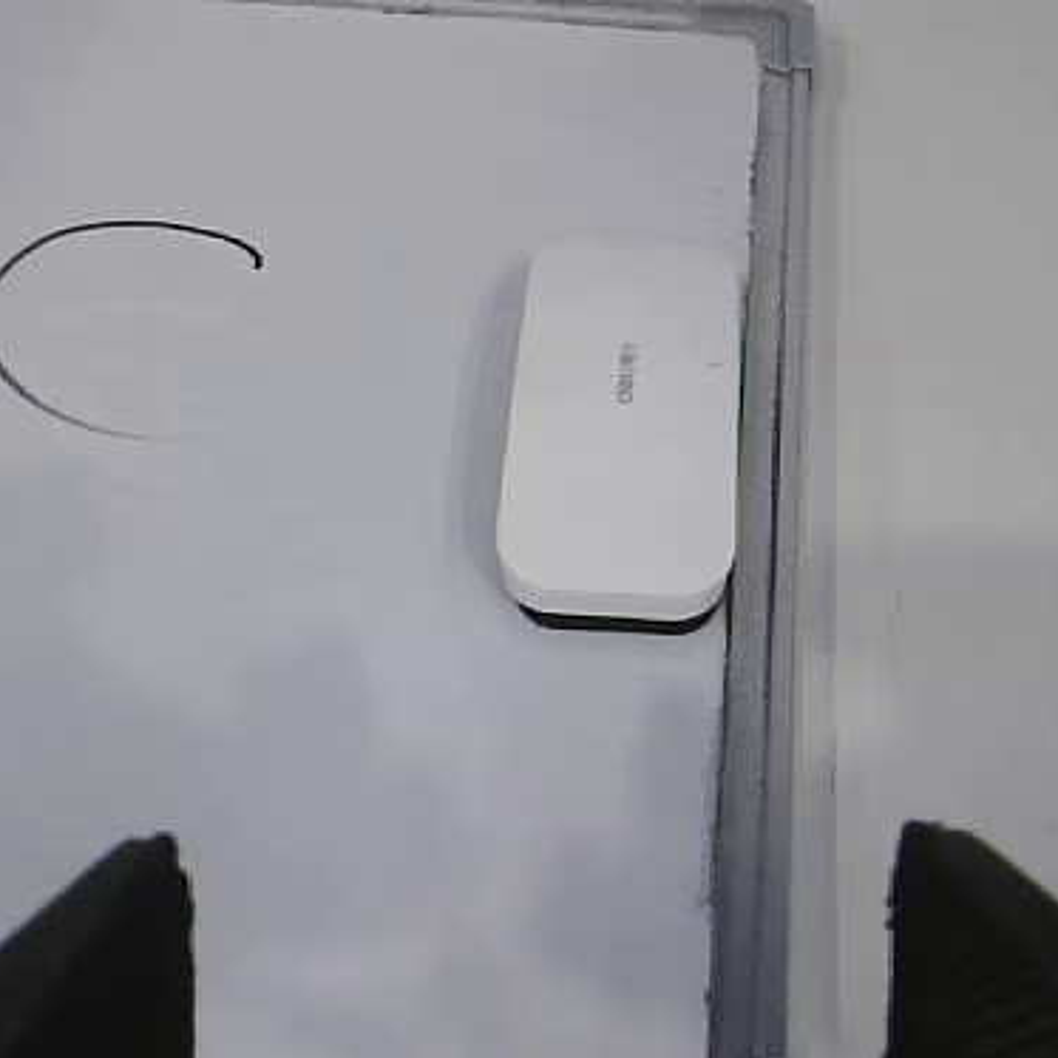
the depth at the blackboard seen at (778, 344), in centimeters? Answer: 42.9 cm, roughly.
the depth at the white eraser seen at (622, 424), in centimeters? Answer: 38.3 cm, roughly.
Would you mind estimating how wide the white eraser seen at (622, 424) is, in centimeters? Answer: I'd say 6.4 cm.
